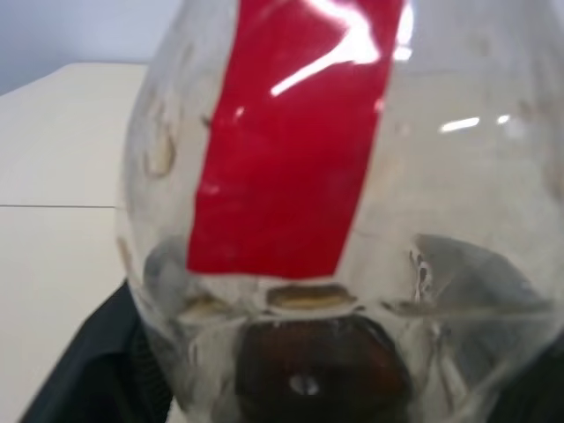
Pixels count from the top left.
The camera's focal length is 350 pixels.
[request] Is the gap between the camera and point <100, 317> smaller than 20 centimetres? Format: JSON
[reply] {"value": true}
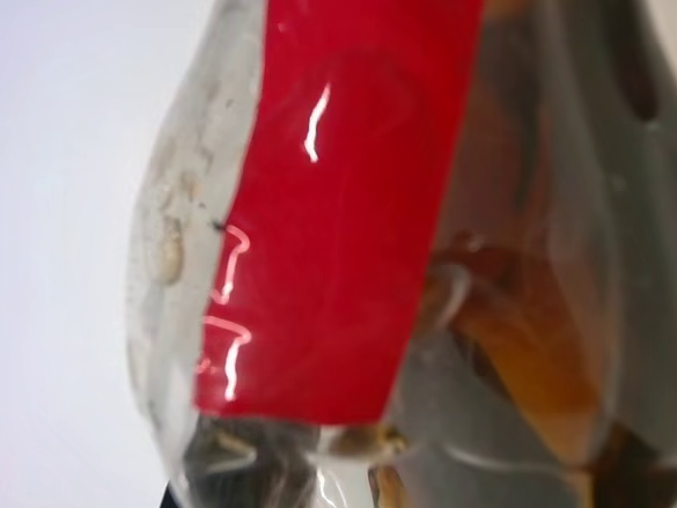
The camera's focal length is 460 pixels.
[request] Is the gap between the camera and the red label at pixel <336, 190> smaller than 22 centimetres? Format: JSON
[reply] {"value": true}
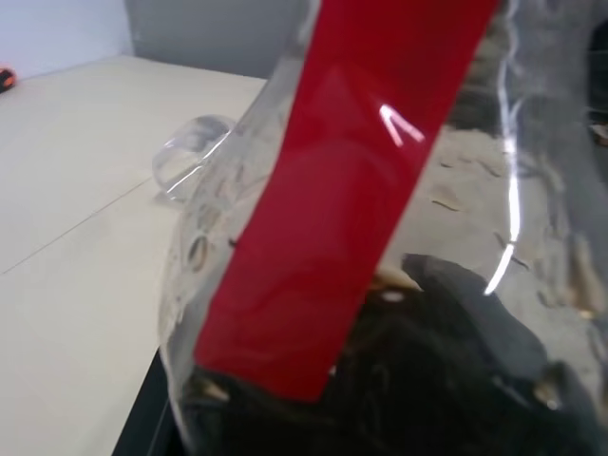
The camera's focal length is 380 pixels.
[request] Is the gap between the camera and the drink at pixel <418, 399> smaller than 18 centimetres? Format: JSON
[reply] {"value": true}
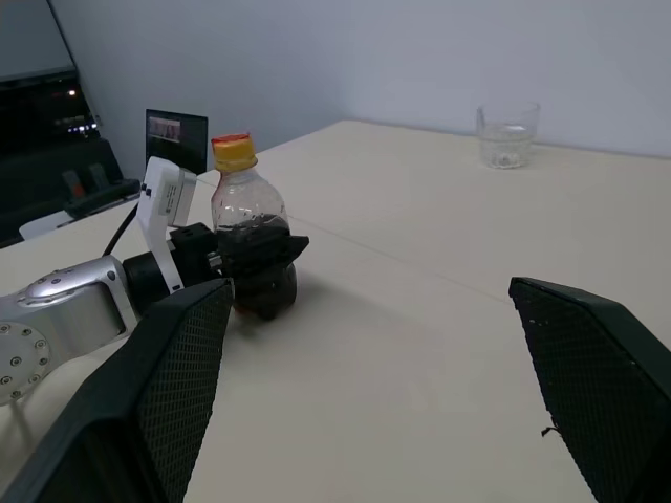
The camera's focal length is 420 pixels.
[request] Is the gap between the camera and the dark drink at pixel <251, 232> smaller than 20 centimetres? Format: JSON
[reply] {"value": false}
